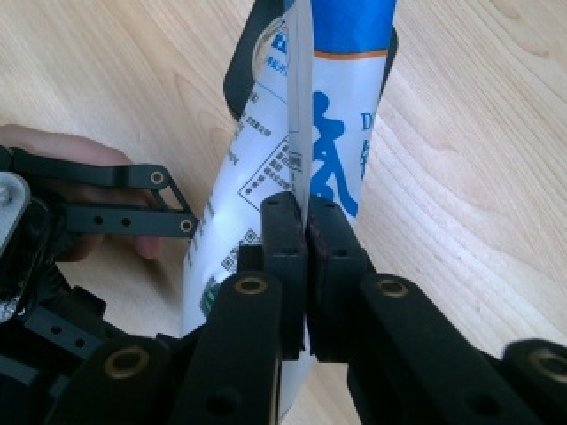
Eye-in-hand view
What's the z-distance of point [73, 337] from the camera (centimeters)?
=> I'd say 14.4 cm.
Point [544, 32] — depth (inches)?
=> 11.0 in from the camera.
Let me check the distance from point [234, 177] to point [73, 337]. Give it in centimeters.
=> Estimated: 8.8 cm.
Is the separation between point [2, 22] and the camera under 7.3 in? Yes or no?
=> no
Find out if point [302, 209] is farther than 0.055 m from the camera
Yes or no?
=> yes
